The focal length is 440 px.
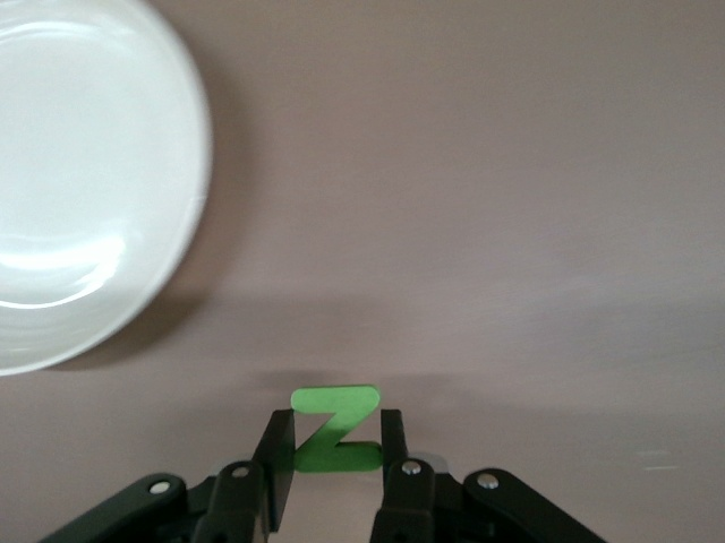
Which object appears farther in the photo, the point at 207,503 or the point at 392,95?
the point at 392,95

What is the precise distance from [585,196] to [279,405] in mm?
185

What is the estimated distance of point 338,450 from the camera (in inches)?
5.91

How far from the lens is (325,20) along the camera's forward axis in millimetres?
233

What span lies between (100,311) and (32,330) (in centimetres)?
3.8

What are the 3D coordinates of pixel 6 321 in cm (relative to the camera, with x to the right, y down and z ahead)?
(-18.0, 2.4, 21.7)

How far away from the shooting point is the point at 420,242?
0.723ft

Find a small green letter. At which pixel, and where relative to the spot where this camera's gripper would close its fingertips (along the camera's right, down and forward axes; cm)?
[335, 429], offset (0.1, -0.6, -1.3)

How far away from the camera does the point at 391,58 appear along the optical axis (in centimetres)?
23.0

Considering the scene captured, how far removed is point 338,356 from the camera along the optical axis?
0.217 meters

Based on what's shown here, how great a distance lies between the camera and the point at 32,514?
0.217 meters

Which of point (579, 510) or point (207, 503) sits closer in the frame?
point (207, 503)

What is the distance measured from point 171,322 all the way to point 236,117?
0.113 metres

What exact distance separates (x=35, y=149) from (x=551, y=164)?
0.887 feet

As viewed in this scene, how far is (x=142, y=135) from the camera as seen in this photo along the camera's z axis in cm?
22.7

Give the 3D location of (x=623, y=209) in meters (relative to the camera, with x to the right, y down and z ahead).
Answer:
(0.129, -0.032, 0.218)

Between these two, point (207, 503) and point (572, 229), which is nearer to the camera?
point (207, 503)

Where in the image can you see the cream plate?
[68, 171]

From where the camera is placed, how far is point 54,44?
0.764 feet
